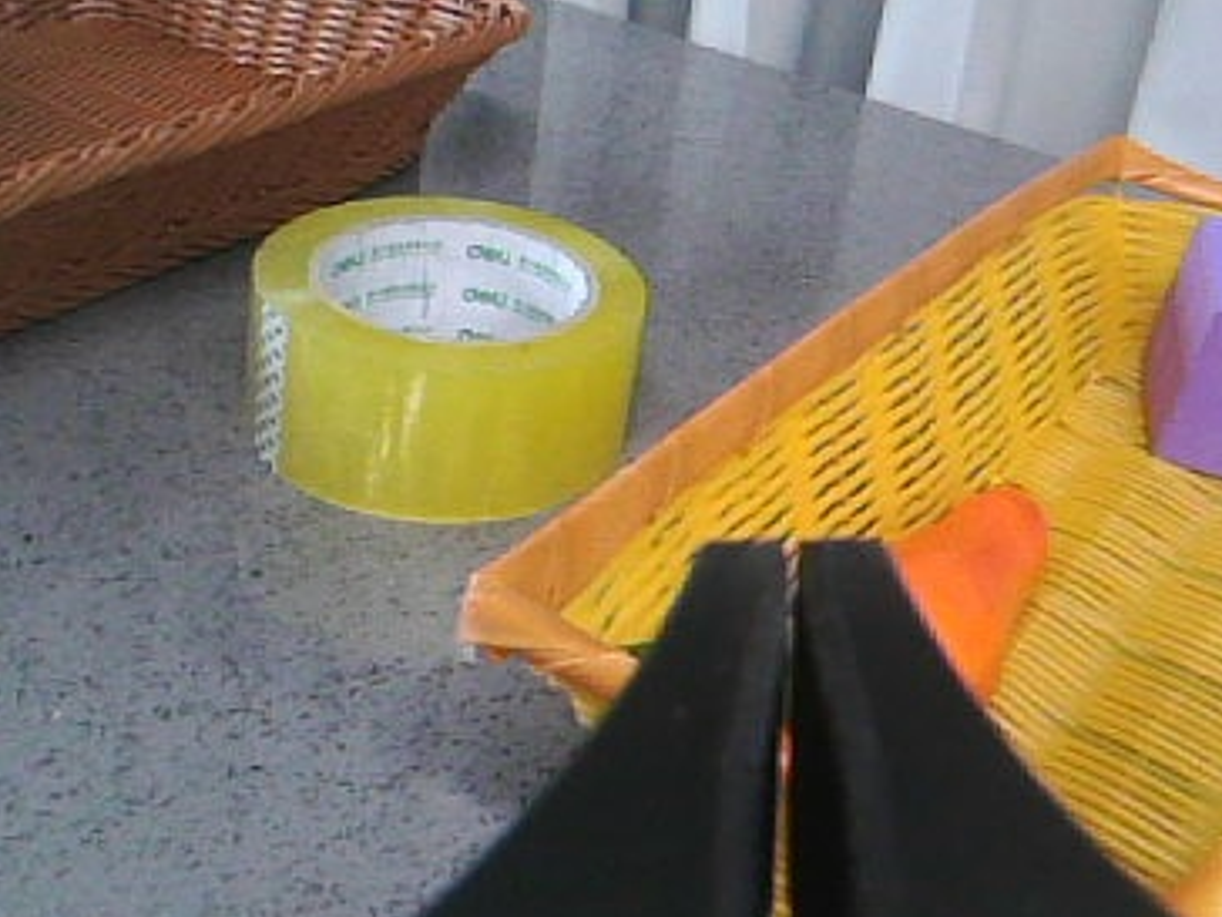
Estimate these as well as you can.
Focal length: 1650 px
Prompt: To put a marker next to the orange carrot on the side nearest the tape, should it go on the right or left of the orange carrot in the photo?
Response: left

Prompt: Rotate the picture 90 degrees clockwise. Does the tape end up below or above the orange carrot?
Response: above

